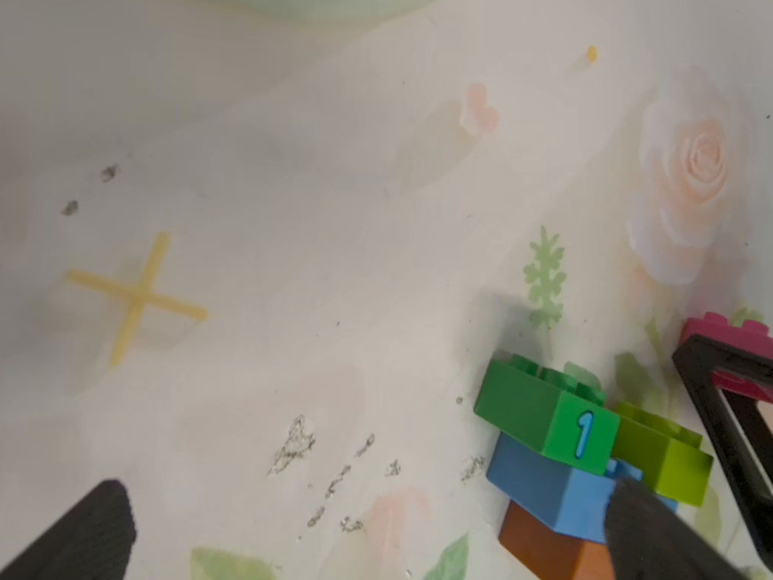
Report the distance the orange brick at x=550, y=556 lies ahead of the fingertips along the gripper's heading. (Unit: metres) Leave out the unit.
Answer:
0.04
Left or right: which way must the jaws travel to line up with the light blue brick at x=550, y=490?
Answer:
right
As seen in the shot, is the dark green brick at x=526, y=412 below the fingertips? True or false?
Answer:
False
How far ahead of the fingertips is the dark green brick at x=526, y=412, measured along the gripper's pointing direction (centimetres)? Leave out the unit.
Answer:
6
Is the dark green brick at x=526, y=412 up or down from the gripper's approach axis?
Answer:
down
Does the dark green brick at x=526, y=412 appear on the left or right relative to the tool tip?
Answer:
right
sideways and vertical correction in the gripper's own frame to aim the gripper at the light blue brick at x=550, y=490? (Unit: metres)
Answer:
right: 0.06, then down: 0.06
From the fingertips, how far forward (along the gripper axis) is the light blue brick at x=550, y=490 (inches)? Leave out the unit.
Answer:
2
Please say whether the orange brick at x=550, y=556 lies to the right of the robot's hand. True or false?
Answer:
True
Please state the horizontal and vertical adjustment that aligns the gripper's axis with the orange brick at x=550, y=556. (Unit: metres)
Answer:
right: 0.06, then down: 0.08
